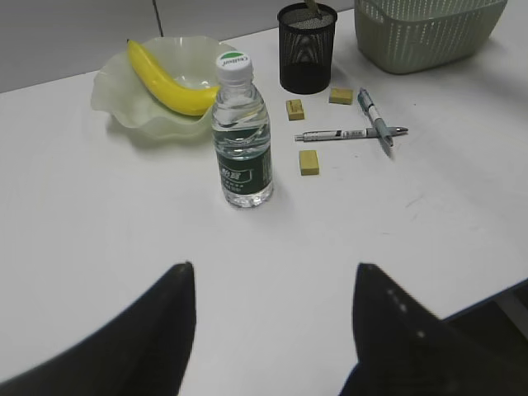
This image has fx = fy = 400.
To be horizontally centred in the wrist-camera photo, does the basket located at (407, 36) need to move right or left?
=> Left.
Moving the banana toward the basket located at (407, 36): is that a move to the left or to the right in this view?
=> Right.
is the basket located at (407, 36) down or up from the banana in the photo? one word answer
=> Up.
